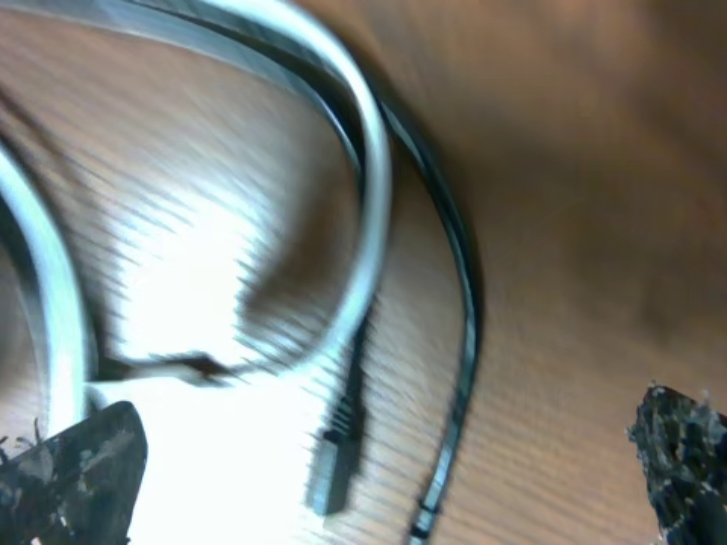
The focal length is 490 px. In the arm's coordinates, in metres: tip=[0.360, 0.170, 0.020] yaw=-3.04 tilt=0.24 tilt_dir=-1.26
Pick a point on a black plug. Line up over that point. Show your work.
Black plug: pixel (336, 464)
Where the gripper would land: (383, 385)
Error right in the image ≈ -0.011 m
Error up in the image ≈ -0.024 m
Image right, in the arm's axes = (cos(yaw), sin(yaw)) = (cos(-3.04), sin(-3.04)) = (-0.995, -0.101)
Image up, in the arm's axes = (-sin(yaw), cos(yaw)) = (0.101, -0.995)
Move = error right · image right + error up · image up = -0.011 · (-0.995, -0.101) + (-0.024) · (0.101, -0.995) = (0.009, 0.025) m
New position = tip + move = (0.360, 0.170) + (0.009, 0.025) = (0.369, 0.195) m
Distance to move = √(0.009² + 0.025²) = 0.027 m
Lined up before the move (within 0.02 m)? 0.027 ≥ 0.02, so no
